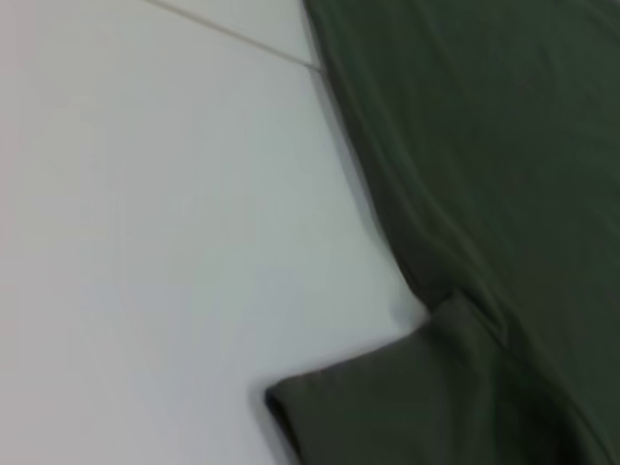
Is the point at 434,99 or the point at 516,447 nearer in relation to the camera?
the point at 516,447

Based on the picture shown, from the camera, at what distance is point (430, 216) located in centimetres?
34.0

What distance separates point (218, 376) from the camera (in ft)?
0.761

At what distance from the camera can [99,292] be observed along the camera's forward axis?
230 mm

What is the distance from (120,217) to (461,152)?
0.633 ft

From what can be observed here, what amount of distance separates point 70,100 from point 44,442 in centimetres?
12.4

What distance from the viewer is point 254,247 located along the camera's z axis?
0.906ft

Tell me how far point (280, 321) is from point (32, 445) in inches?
3.51

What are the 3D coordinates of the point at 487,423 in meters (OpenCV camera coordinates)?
(0.059, 0.064, 0.275)

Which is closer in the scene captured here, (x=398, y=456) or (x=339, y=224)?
(x=398, y=456)

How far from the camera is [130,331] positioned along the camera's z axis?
22.7 cm

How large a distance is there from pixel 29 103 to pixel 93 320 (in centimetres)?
8.1

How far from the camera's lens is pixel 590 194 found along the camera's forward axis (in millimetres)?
441

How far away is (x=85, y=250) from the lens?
0.779 feet

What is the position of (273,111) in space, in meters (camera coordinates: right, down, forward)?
(-0.014, -0.048, 0.337)

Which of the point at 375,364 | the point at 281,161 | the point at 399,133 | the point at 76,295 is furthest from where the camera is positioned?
the point at 399,133

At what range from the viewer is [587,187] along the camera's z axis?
0.445m

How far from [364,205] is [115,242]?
0.374 ft

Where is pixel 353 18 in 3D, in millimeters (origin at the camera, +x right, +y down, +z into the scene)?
(22, -108, 426)

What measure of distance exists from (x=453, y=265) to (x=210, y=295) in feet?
0.370

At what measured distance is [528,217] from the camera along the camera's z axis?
15.20 inches

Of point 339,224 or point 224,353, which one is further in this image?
point 339,224

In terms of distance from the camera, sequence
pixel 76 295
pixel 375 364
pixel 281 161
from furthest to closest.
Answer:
1. pixel 281 161
2. pixel 375 364
3. pixel 76 295
